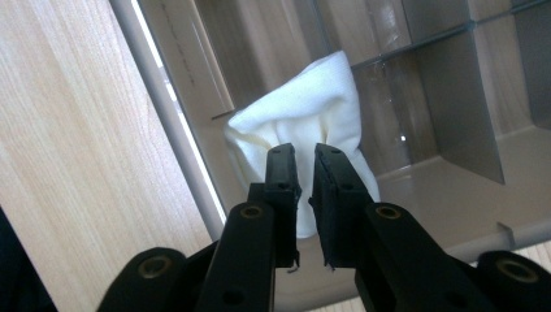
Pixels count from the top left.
How far into the scene is the surface at (x=303, y=35), counting from the camera?
A: 16.6 centimeters B: 10.0 centimeters
=> A
Let me know the depth of the surface at (x=25, y=40).
A: 9.5 centimeters B: 16.6 centimeters
=> B
What is the direct line distance between the surface at (x=303, y=35) and the surface at (x=128, y=107)?
A: 36.9 centimeters B: 66.0 centimeters C: 20.6 centimeters D: 11.5 centimeters
=> D
Please report the distance between the lens and the surface at (x=128, y=68).
A: 16.9 centimeters B: 9.9 centimeters
=> A
